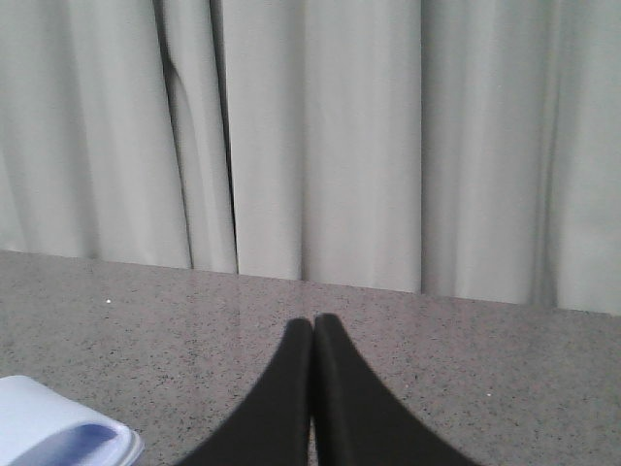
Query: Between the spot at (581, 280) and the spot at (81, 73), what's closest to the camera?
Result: the spot at (581, 280)
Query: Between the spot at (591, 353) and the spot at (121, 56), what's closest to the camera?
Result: the spot at (591, 353)
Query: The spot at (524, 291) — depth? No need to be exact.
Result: It's about 25 inches away.
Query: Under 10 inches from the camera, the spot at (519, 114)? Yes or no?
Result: No.
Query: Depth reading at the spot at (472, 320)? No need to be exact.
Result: I'd say 22 inches.
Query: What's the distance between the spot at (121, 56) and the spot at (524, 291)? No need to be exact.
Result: Somewhere around 24 inches.
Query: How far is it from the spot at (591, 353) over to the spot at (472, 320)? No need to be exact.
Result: ~5 inches
